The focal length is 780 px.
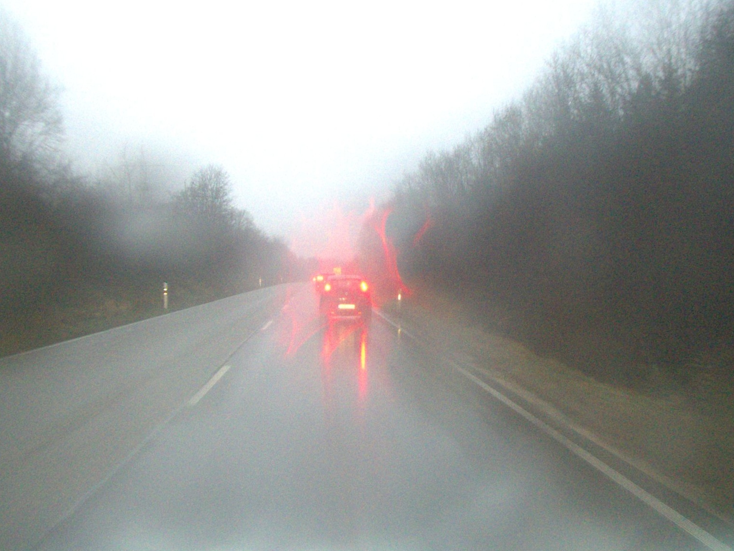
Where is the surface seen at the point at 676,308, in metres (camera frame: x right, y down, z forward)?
(7.10, 0.72, 18.09)

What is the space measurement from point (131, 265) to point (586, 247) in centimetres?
2759

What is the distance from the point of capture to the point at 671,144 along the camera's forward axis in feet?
64.6

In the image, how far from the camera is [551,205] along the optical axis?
29666 mm

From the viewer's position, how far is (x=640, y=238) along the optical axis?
18.5m

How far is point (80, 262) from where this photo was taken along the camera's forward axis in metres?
34.0

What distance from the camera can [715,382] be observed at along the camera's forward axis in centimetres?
1422

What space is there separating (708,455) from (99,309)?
26241 millimetres

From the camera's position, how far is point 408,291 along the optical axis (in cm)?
3104

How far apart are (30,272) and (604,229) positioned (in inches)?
770

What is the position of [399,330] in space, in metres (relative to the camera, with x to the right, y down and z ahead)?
(1.28, 2.10, 31.09)

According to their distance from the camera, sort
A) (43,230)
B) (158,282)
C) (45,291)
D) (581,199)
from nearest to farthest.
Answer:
(581,199), (45,291), (43,230), (158,282)

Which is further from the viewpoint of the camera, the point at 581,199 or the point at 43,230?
the point at 43,230

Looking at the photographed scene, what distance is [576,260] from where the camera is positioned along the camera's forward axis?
2032 centimetres

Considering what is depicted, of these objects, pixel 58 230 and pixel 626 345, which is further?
pixel 58 230

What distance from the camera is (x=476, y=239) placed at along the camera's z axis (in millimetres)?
33913

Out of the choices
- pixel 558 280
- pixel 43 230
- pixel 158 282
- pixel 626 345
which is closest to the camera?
pixel 626 345

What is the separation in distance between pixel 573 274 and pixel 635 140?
3.59 meters

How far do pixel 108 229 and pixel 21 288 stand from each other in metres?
10.8

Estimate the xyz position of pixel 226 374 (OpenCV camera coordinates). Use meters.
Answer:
(-2.13, 1.43, 11.69)

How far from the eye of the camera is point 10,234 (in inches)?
978

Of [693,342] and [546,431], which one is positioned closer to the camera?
[546,431]

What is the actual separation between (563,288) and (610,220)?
339 cm
